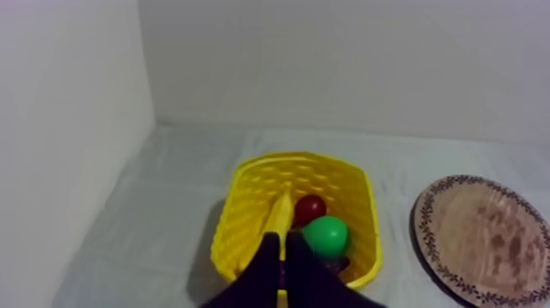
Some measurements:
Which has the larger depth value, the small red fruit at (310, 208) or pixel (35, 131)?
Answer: the small red fruit at (310, 208)
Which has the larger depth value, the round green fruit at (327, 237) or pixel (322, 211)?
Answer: pixel (322, 211)
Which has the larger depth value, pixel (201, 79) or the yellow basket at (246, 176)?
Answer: pixel (201, 79)
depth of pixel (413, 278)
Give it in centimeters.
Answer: 38.6 centimeters
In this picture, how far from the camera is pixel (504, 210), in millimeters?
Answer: 473 millimeters
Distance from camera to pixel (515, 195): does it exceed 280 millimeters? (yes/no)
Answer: yes
